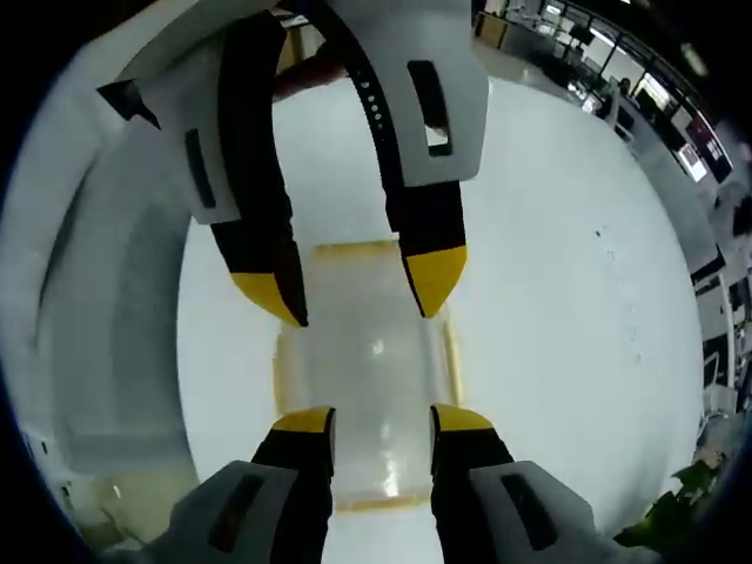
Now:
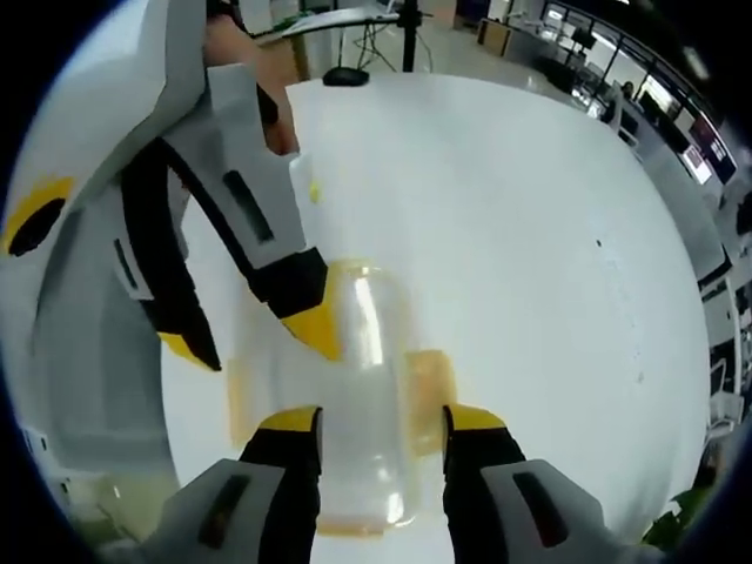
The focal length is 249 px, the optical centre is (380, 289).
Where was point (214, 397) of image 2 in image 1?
[237, 384]
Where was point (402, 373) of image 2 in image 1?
[429, 349]
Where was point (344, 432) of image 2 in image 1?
[376, 409]
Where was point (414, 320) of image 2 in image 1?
hidden
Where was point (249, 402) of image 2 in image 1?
[277, 386]
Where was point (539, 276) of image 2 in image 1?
[546, 261]
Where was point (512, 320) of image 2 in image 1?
[524, 300]
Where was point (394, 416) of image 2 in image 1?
[423, 391]
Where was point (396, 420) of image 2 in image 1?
[425, 394]
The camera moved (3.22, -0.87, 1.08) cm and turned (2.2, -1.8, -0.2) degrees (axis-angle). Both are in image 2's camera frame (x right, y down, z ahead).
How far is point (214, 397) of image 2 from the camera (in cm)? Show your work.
In image 1: (237, 384)
Lens distortion: too large to triangulate
Depth by eye ≈ 18.8 cm
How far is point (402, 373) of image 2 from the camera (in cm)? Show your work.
In image 1: (429, 349)
Lens distortion: small
With the camera's turn undone = (429, 349) rotated by (-2.2, 1.8, 0.2) degrees = (437, 360)
Disparity in x = 437 - 402 = 35 px
Pixels from centre = 437 - 380 = 57 px
Depth = (focal length * move right - pixels from centre * move ahead) / disparity = (249 * 3.22 - 57 * 1.08) / 35 = (801.78 - 61.56) / 35 = 740.22 / 35 = 21.1 cm
